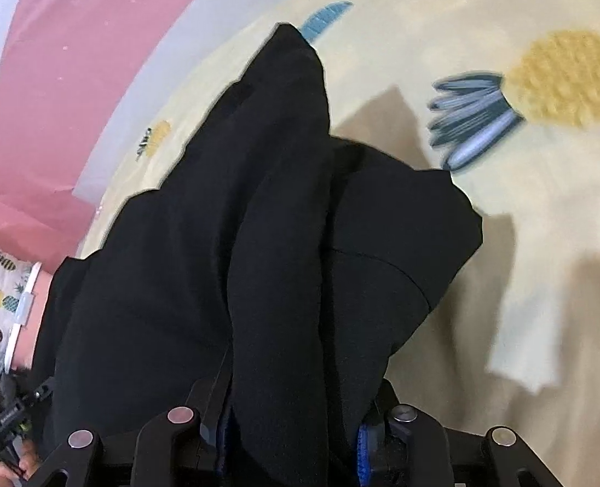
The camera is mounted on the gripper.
**Question:** How far off is the spot at 341,227 from whoever took this picture, in centimetres?
**Answer:** 10.9

**Question:** What's the camera depth reading for the spot at 521,262, in centimetres?
**Answer:** 11.3

**Question:** Out of the spot at 557,170 and the spot at 310,436, which is closer in?
**Answer:** spot at 310,436

**Question:** Please report the distance between the lens and the spot at 488,48. (Unit: centimetres)
**Answer:** 17.5

**Question:** Is the spot at 524,195 less than 20 cm from the camera?
**Answer:** Yes

**Question:** Tell me how far it is between the spot at 488,48 and the spot at 521,262. (Unit: centimetres)
**Answer:** 15.9

**Question:** The spot at 47,103 — depth, in centimetres?
**Answer:** 74.8

